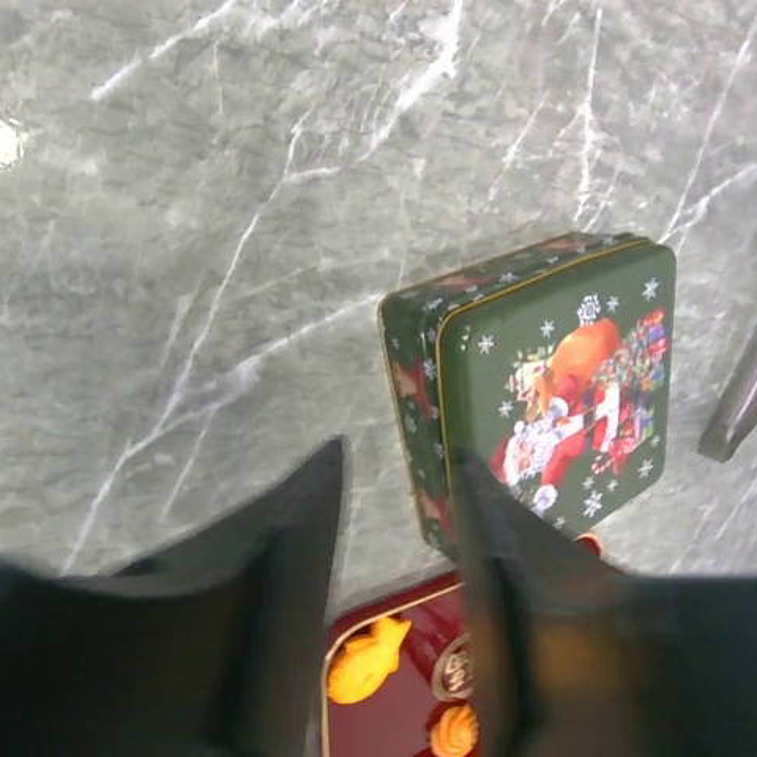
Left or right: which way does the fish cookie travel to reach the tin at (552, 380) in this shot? right
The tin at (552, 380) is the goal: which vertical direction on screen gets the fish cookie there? up
